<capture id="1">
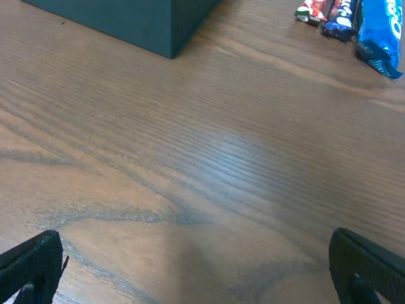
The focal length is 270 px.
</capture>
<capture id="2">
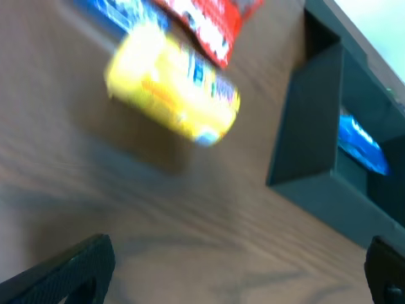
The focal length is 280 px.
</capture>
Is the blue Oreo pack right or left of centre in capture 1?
right
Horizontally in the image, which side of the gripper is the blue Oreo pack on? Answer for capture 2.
right
